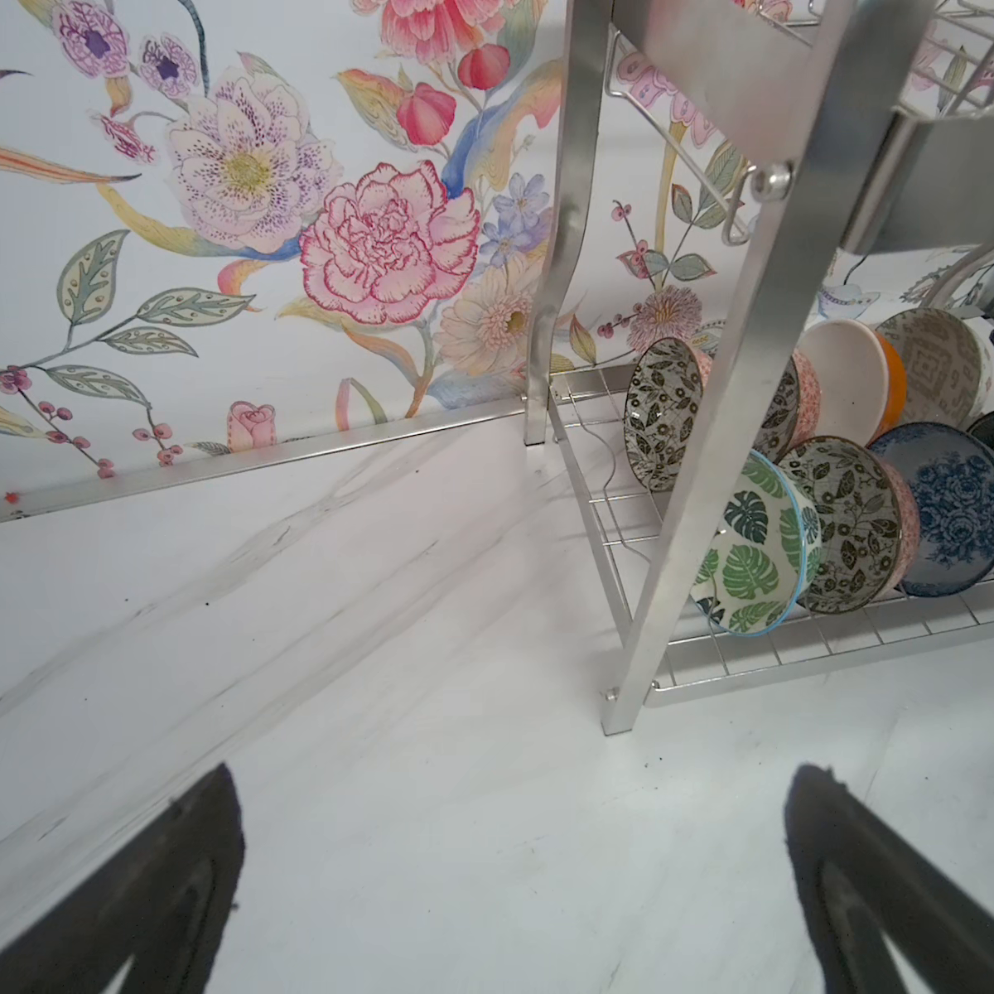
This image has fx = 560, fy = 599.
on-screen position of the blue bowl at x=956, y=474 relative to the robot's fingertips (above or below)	above
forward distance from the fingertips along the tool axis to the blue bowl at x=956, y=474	30 cm
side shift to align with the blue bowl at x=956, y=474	right: 32 cm
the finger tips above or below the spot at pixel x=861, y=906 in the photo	above
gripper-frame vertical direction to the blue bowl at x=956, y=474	down
